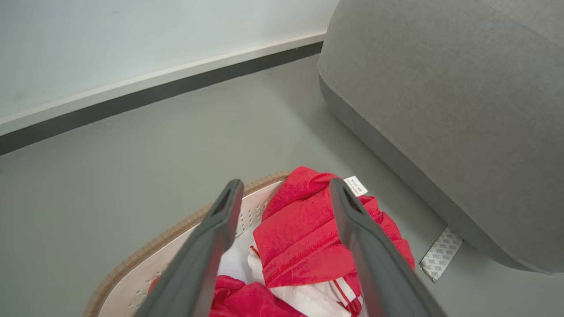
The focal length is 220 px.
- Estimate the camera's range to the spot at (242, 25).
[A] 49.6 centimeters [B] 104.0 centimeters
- A
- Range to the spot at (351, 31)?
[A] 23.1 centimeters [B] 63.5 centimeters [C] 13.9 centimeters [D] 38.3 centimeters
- D
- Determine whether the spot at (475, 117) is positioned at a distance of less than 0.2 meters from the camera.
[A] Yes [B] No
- B
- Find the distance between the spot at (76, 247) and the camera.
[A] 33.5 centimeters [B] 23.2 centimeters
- A
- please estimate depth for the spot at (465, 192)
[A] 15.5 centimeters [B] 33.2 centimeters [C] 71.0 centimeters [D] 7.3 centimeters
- B
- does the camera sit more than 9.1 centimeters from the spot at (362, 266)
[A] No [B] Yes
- A
